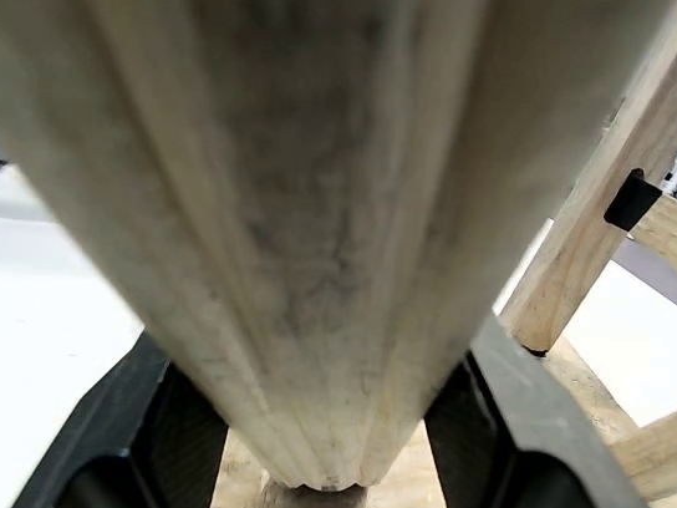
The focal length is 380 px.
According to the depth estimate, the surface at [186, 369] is 6.2 centimetres from the camera.
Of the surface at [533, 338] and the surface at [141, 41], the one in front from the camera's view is the surface at [141, 41].
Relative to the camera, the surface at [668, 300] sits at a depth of 36.7 centimetres.
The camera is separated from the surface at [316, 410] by 6.7 centimetres.
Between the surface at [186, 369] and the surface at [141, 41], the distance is 4.8 centimetres.
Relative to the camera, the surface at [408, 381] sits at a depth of 6.4 centimetres.
